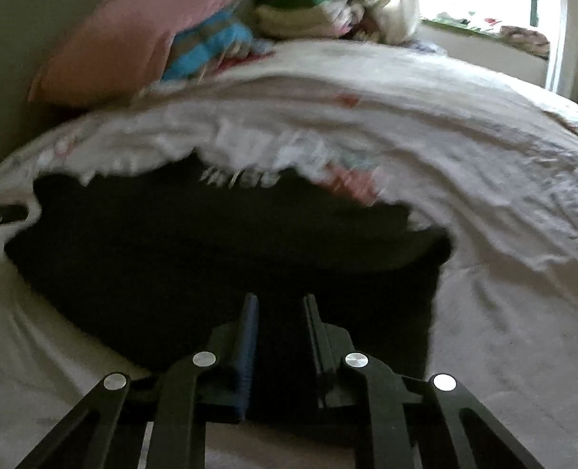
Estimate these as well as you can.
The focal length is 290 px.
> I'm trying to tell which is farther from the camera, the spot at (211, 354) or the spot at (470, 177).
The spot at (470, 177).
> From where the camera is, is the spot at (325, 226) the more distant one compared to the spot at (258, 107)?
No.
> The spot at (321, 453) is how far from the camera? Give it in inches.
5.0 in.
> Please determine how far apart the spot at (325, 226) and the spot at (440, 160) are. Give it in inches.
8.5 in.
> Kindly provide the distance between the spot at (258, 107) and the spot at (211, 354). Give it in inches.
20.1 in.
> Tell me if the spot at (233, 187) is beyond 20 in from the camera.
No.
